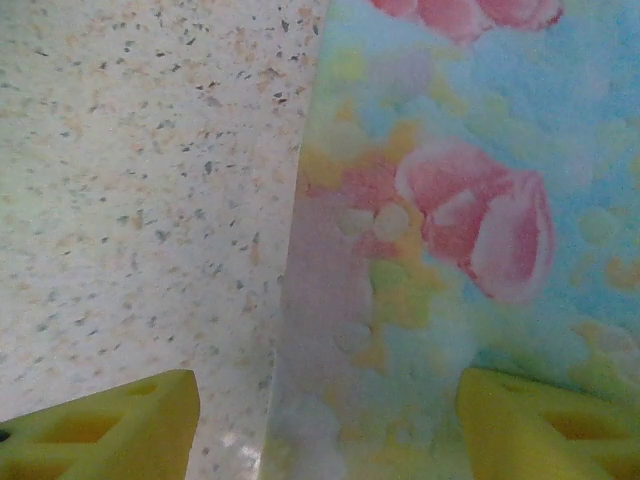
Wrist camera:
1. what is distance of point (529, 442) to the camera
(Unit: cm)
6.3 cm
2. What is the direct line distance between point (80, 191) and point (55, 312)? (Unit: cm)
4.2 cm
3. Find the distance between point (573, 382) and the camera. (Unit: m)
0.087 m
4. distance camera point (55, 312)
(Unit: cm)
13.0 cm
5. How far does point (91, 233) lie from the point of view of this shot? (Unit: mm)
126 mm
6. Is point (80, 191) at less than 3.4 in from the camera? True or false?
false
